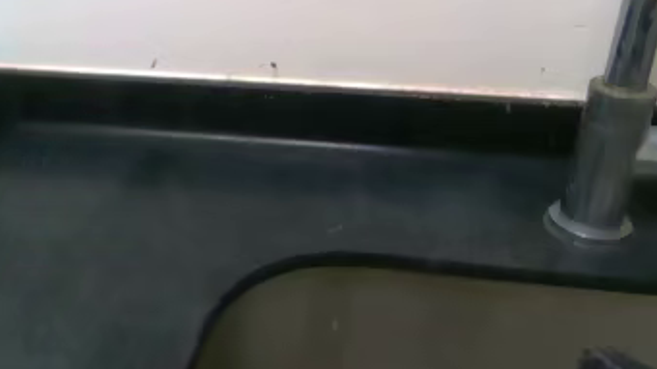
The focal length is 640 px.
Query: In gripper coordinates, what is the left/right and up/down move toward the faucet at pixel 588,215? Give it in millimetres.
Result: right: 189mm; down: 141mm
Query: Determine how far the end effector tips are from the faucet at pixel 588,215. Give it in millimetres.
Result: 335mm
